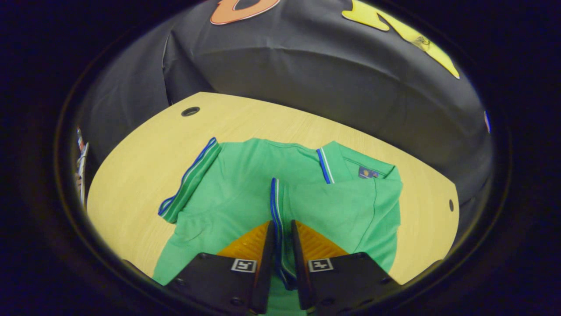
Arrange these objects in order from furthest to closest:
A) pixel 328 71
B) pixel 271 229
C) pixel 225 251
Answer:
pixel 328 71, pixel 271 229, pixel 225 251

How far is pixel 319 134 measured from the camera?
0.907 ft

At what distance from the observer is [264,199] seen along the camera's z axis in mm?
162

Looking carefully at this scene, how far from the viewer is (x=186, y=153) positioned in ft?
0.627

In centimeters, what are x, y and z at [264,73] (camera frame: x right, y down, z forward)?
(-4.3, -26.4, 29.8)

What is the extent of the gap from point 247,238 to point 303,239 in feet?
0.153

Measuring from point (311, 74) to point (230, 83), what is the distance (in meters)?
0.247

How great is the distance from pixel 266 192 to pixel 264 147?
0.089 m

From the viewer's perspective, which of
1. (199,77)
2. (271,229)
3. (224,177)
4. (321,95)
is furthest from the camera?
(199,77)

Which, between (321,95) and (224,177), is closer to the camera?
(224,177)

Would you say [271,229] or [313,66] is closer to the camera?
[271,229]

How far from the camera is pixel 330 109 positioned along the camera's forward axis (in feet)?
1.043

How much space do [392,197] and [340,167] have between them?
0.359 feet

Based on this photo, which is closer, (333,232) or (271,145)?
(333,232)

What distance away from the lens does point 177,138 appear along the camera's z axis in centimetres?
21.4

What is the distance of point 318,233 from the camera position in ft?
0.355

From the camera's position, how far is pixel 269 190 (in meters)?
0.172

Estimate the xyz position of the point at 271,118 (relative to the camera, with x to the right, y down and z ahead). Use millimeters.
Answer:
(-22, -109, 297)

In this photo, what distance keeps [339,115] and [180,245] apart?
417 mm

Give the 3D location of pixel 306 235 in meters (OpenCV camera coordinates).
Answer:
(0.022, 0.073, 0.107)

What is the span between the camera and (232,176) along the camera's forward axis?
178 mm

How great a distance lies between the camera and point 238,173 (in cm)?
18.3

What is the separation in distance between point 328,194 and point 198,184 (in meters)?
0.170
